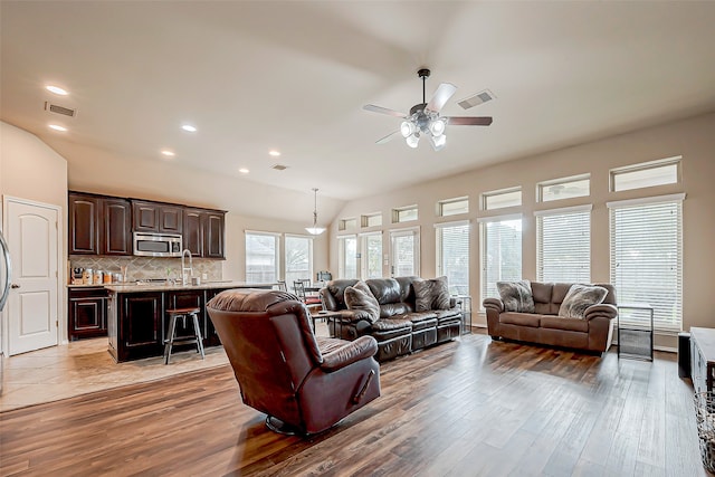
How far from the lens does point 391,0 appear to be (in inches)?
96.5

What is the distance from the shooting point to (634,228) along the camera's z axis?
16.4ft

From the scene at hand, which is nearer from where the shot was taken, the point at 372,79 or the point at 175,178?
the point at 372,79

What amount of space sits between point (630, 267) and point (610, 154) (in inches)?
68.7

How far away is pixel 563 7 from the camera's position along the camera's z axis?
2514 millimetres

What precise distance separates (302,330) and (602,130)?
518cm

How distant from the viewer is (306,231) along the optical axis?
985cm

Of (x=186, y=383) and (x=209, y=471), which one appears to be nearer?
(x=209, y=471)

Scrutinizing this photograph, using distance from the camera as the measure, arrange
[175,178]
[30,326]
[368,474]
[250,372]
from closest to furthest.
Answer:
[368,474] < [250,372] < [30,326] < [175,178]

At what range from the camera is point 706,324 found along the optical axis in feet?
14.3

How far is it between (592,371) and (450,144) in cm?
360

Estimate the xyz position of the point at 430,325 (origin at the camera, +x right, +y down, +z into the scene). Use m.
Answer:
(1.10, 1.31, 5.05)

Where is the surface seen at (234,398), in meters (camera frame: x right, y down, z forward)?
(-1.18, 1.52, 3.19)

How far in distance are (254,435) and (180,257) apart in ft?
18.5

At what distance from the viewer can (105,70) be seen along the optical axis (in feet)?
10.8

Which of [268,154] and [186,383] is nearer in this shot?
[186,383]

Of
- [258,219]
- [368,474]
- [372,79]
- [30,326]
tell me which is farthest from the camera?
[258,219]

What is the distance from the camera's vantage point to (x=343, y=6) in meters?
2.50

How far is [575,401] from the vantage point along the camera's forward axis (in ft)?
9.93

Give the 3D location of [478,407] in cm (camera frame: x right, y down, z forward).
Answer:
(106, 148, 295)

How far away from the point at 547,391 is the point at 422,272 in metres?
4.49

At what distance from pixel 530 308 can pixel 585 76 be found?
347 centimetres

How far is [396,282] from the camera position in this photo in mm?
5613
